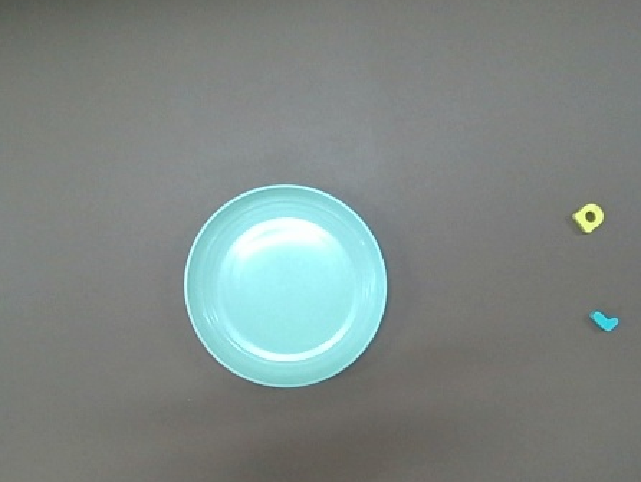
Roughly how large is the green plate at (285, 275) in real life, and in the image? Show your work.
True span ≈ 19.7 cm
Edge pixels: (285, 184), (285, 386)
Span in pixels = 386 - 184 = 202 px
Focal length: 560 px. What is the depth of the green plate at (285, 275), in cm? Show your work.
Distance from the camera = focal length * true span / span in pixels = 560 * 19.7 / 202 = 54.6 cm
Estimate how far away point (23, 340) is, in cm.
57.6
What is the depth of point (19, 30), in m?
0.543
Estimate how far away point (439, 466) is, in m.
0.587
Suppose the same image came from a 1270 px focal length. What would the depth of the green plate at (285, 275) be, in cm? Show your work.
Distance from the camera = focal length * true span / span in pixels = 1270 * 19.7 / 202 = 123.9 cm
